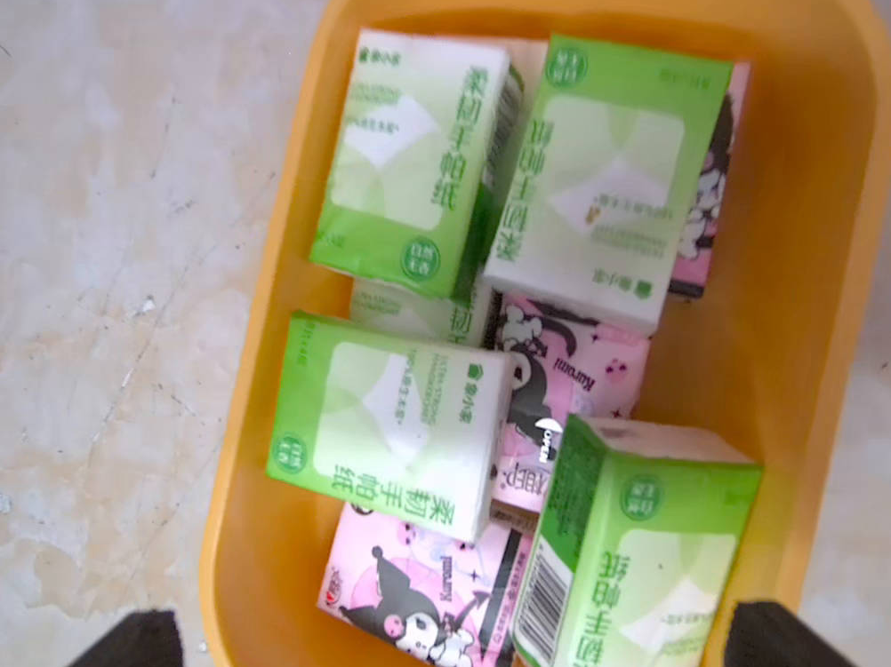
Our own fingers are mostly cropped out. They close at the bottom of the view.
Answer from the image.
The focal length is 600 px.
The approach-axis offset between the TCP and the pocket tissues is 0.12 m.
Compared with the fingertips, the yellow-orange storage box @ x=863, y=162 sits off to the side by 0.11 m to the right.
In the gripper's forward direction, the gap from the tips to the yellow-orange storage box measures 0.09 m.
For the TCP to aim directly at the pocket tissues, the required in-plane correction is 0.01 m to the left and 0.05 m up.
